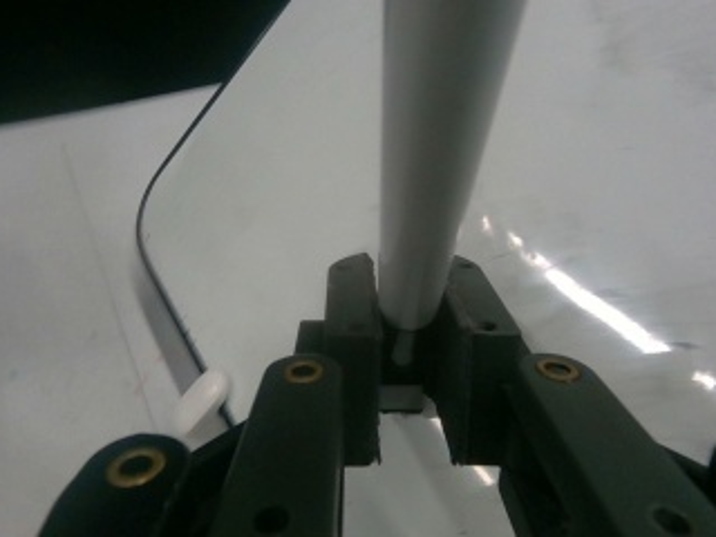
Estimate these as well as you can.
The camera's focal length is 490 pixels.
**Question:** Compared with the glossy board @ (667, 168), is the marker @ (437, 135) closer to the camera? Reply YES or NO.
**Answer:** YES

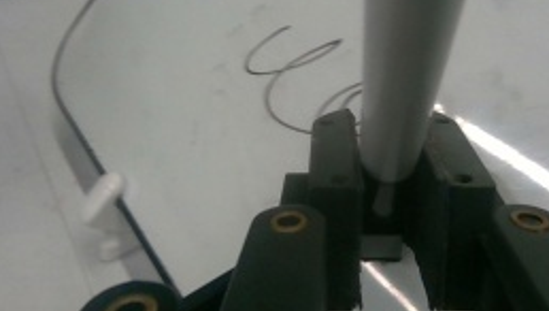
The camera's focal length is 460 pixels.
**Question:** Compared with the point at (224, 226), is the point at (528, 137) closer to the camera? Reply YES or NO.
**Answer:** YES

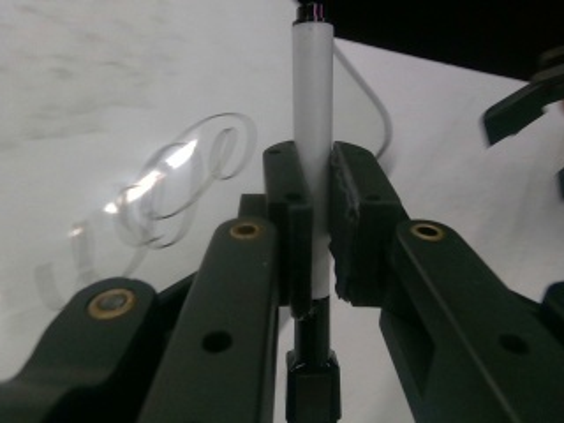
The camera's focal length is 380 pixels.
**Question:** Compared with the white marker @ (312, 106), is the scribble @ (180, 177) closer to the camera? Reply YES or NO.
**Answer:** NO

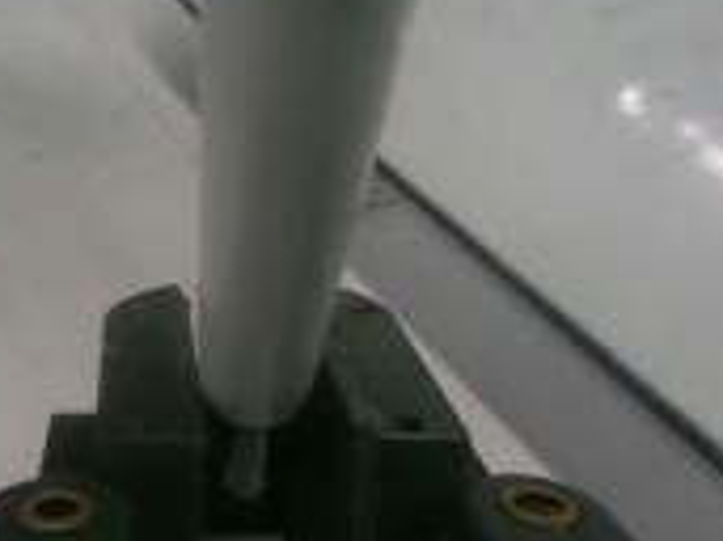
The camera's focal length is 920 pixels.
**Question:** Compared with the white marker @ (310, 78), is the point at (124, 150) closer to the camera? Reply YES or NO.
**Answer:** NO

